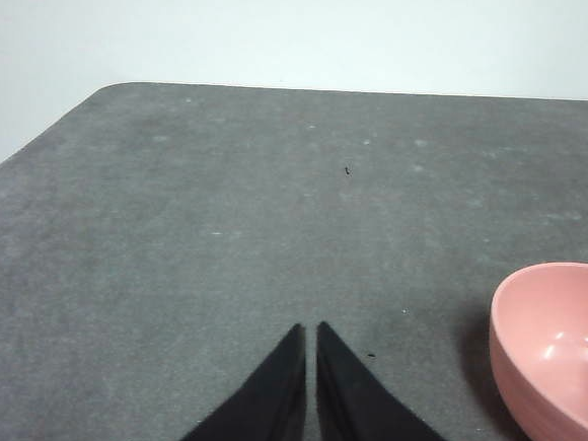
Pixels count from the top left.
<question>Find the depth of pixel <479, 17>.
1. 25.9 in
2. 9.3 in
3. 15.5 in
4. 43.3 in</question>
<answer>1</answer>
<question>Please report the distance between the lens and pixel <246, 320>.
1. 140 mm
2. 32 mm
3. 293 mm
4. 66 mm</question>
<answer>3</answer>
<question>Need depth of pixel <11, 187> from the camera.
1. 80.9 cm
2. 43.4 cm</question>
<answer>2</answer>
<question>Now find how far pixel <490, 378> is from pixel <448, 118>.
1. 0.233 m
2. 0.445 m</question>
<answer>2</answer>
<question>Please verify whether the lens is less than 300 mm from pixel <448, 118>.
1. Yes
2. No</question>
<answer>2</answer>
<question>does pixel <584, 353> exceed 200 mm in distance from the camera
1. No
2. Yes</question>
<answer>2</answer>
